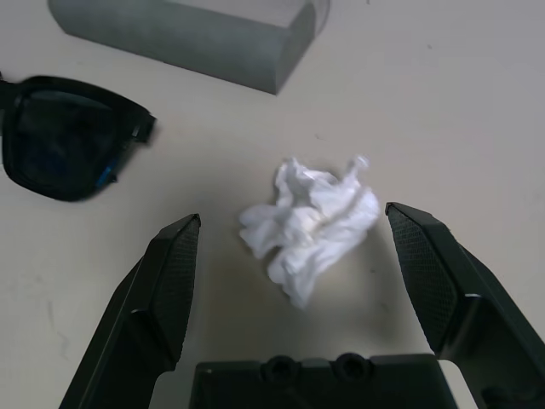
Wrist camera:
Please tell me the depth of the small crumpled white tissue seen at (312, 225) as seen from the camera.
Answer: 136 mm
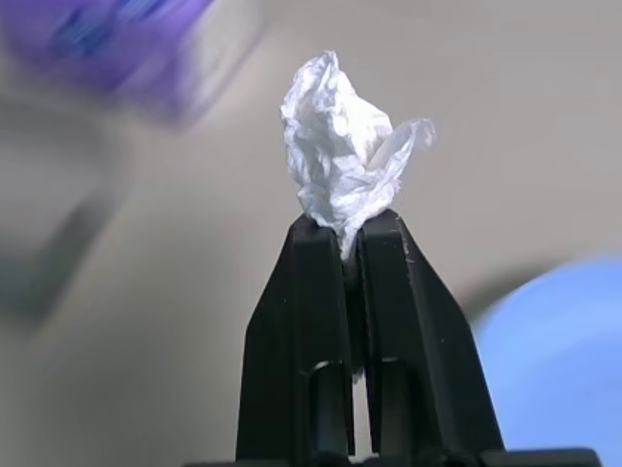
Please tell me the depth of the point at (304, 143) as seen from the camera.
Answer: 115 mm
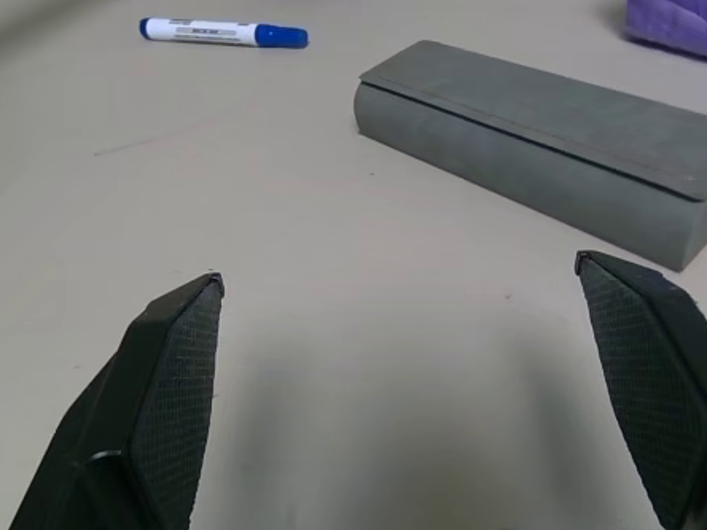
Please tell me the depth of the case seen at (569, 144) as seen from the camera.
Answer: 217 mm
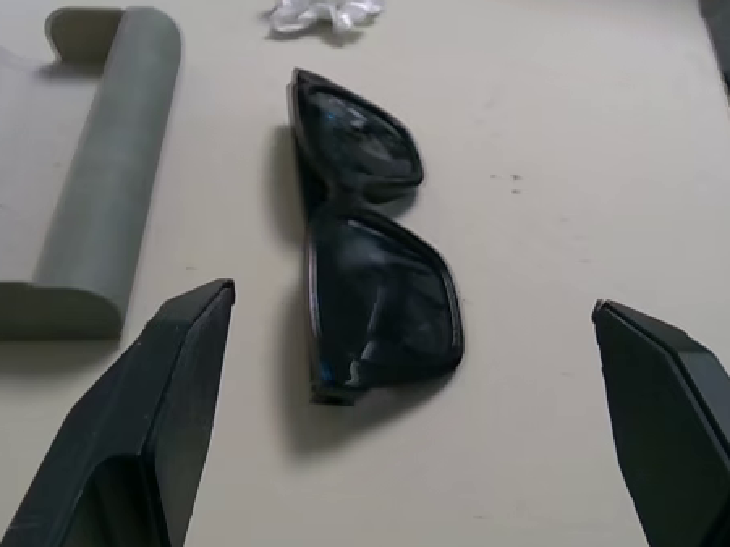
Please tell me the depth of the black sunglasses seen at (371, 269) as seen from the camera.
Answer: 197 mm
